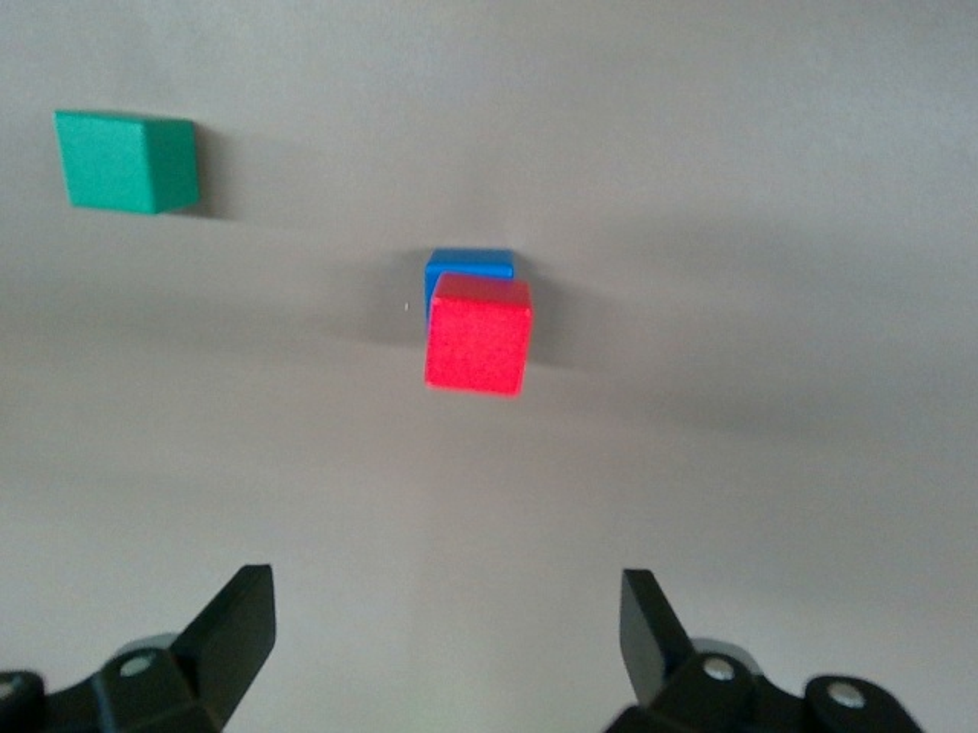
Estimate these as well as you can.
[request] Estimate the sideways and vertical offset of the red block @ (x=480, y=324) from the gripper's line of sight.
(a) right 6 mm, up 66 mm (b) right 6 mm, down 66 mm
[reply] a
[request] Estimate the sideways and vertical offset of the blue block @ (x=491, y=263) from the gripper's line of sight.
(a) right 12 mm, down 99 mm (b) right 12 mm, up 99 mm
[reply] b
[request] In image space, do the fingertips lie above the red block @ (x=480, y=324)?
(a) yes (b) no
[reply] b
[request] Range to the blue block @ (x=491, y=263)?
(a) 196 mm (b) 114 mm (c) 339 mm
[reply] c
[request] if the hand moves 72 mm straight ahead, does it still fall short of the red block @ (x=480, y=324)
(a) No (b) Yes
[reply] b
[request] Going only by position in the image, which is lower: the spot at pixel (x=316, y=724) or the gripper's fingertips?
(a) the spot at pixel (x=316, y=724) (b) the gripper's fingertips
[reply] a
